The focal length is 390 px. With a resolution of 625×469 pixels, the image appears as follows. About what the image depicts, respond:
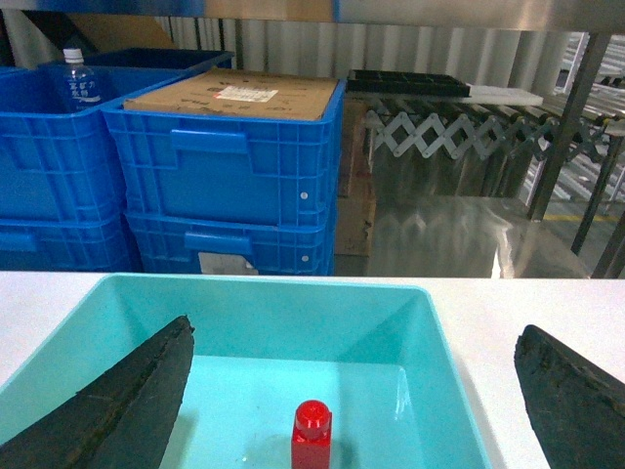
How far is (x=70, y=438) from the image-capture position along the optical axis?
0.208ft

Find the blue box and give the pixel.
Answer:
[265, 313]

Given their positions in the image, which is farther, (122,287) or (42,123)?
(42,123)

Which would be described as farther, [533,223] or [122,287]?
[533,223]

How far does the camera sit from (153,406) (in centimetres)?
7.9

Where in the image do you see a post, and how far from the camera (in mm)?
(565, 128), 1151 mm

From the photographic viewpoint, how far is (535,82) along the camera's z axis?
1.897 m

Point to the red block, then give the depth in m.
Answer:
(311, 436), 0.290 m

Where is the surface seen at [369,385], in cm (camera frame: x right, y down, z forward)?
(5.1, 13.9, 38.6)

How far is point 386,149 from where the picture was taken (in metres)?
1.575

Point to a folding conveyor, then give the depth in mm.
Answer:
(459,137), 1419 mm

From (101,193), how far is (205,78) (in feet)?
1.122

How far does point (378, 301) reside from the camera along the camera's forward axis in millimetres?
373

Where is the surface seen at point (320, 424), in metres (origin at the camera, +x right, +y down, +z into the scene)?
(0.003, 0.132, 0.287)

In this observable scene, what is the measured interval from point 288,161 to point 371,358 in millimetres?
278

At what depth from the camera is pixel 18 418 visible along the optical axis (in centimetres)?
26.7

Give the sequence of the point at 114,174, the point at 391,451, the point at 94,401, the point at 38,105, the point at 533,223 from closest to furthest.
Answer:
the point at 94,401, the point at 391,451, the point at 114,174, the point at 38,105, the point at 533,223

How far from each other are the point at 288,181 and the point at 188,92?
272 mm

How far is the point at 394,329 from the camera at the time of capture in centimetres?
38.7

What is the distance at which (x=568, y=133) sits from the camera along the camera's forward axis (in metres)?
1.155

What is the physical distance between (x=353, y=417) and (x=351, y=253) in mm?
714
